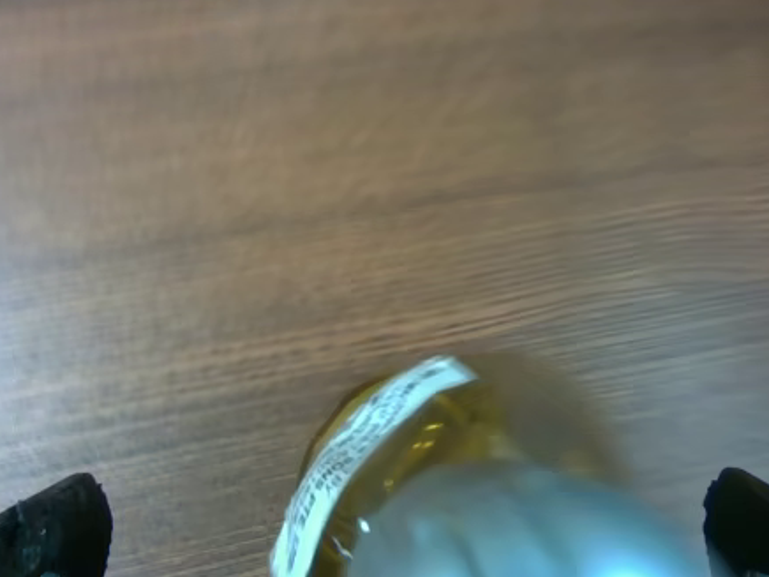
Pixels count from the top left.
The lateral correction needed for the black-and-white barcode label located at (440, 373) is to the right.
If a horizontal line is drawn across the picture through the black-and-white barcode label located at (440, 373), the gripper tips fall below it.
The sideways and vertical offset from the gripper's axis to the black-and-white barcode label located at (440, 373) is 1 cm right and 4 cm down.
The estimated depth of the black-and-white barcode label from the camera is 21 cm.
